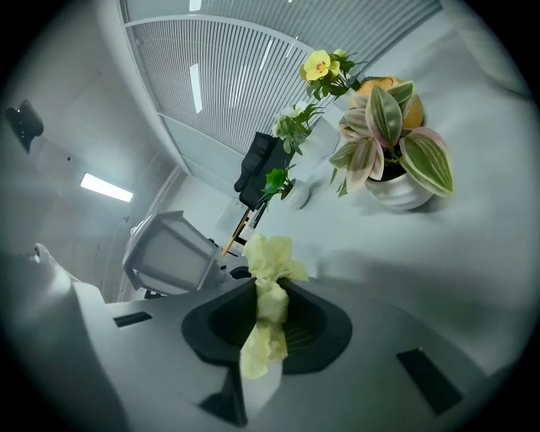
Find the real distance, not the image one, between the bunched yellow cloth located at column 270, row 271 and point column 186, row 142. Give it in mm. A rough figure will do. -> ~2259 mm
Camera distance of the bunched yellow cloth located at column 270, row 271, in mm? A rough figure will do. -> ~83 mm
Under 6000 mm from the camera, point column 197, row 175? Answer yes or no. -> Yes
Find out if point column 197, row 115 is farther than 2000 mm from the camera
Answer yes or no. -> No
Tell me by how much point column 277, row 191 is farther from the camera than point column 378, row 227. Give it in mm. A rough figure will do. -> ~155 mm
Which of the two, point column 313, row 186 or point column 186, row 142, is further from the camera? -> Point column 186, row 142
